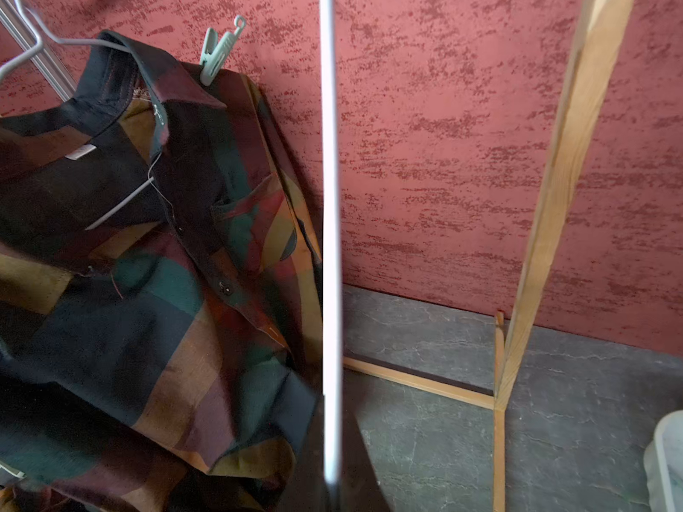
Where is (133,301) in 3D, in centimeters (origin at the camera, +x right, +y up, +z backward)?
(-19.9, -4.1, -26.6)

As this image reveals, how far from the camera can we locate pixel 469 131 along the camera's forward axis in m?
0.316

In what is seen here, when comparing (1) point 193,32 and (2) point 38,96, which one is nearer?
(1) point 193,32

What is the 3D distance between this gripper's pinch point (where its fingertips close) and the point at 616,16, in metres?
0.169

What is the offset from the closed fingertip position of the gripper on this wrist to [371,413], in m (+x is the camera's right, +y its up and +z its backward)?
(0.048, -0.175, -0.351)

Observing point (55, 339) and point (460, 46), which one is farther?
point (460, 46)

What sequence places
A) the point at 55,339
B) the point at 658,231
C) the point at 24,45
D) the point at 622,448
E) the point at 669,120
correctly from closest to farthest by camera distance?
the point at 55,339
the point at 669,120
the point at 658,231
the point at 622,448
the point at 24,45

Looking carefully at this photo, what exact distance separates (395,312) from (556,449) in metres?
0.274

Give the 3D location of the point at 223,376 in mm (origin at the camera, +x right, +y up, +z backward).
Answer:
(-124, -118, -297)

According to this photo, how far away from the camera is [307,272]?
0.454 meters

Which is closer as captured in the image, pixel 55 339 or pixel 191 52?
pixel 55 339

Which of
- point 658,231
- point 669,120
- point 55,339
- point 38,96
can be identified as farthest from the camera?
point 38,96

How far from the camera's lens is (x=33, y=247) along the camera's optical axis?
0.202m

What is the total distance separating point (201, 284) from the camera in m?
0.302

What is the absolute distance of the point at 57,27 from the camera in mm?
477

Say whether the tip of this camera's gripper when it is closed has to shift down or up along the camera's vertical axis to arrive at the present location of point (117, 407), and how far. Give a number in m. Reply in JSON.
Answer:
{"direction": "down", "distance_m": 0.074}

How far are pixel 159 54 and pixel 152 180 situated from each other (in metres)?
0.105

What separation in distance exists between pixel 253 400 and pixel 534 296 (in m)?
0.288

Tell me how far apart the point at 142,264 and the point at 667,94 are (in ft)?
1.538

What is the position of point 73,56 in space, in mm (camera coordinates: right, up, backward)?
(-510, 353, -515)

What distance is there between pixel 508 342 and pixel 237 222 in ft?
1.103

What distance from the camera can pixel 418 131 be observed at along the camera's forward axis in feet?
1.110

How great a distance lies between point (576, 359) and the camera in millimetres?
434

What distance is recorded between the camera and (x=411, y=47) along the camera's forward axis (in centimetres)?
28.4

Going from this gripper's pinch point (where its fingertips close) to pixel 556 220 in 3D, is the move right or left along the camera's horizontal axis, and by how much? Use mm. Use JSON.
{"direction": "right", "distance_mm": 129}

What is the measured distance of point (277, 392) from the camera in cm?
33.2

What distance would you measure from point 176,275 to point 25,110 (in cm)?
59.2
